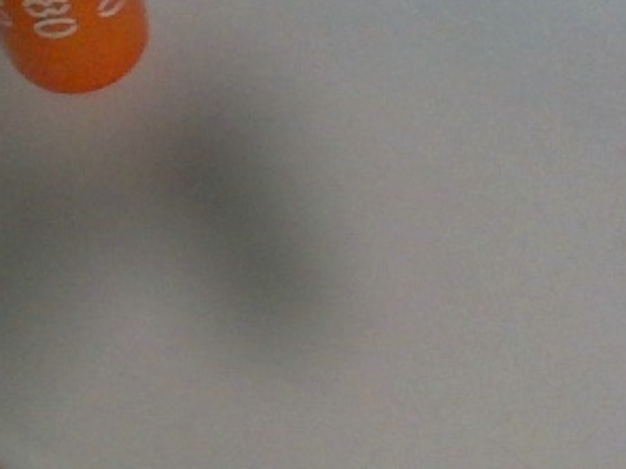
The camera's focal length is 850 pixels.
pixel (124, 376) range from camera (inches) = 8.7
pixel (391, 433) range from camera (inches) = 8.8
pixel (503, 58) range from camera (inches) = 10.8
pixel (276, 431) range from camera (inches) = 8.7
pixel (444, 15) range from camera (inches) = 11.0
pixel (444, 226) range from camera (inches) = 9.8
